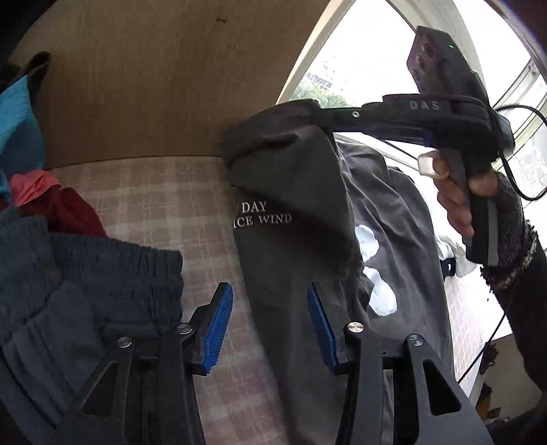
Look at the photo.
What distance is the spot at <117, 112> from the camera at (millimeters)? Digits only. 131
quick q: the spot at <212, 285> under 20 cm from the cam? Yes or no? yes
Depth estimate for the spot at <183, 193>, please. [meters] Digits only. 0.201
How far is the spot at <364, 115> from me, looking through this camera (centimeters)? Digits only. 16.4
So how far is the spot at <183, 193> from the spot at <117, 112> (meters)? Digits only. 0.113
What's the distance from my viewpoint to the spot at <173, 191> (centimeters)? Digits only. 19.7
